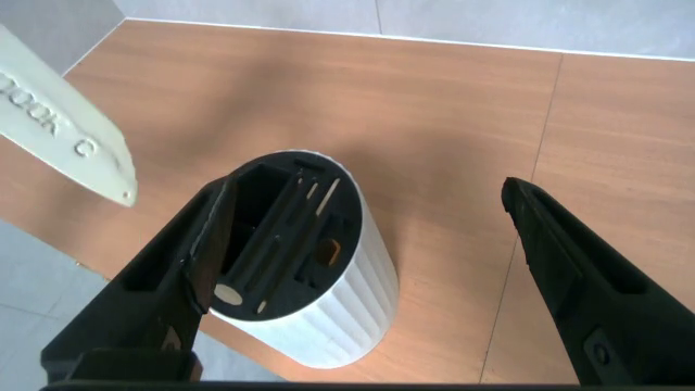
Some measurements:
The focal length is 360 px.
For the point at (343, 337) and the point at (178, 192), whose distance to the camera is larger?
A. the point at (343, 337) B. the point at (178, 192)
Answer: B
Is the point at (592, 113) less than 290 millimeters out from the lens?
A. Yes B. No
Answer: B
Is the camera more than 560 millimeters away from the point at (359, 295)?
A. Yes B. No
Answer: B
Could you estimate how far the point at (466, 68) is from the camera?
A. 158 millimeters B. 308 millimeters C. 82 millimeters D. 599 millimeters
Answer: D
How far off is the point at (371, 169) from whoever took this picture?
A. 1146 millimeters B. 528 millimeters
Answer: B
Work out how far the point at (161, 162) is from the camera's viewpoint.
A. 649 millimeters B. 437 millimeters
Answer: A
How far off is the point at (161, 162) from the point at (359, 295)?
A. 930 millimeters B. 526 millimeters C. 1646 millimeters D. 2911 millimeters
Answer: B
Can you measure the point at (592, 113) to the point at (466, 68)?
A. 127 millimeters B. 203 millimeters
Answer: B
